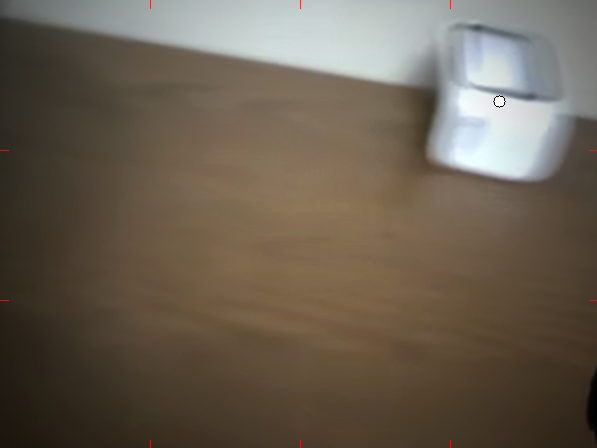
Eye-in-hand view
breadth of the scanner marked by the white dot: 10.4 centimeters
